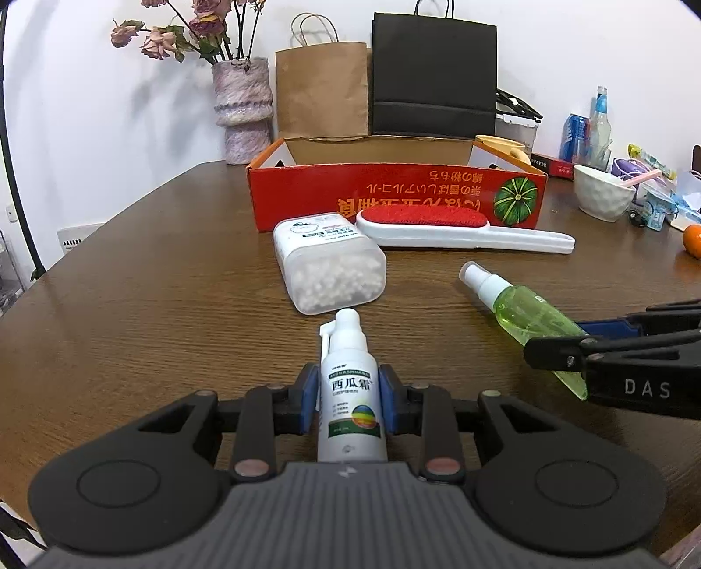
The camera's distance to the spot at pixel (338, 270) comes out to 209 mm.
As the crow flies, the spot at pixel (338, 270) to the spot at pixel (490, 404) is 140 mm.
Measured point to point, the spot at pixel (90, 293) and the spot at pixel (256, 183) are 201 mm apart.
From where the picture was taken, the spot at pixel (462, 92) is about 528 mm away.
Comparing the spot at pixel (213, 425) and the spot at pixel (378, 185), the more distant object is the spot at pixel (378, 185).
In this photo, of the spot at pixel (90, 293) and the spot at pixel (490, 404), the one closer to the camera is the spot at pixel (490, 404).
Relative to the camera, the spot at pixel (256, 183) sits at a depth of 298 mm.
Going straight from the spot at pixel (213, 425) to the spot at pixel (462, 92) covers 671 mm.
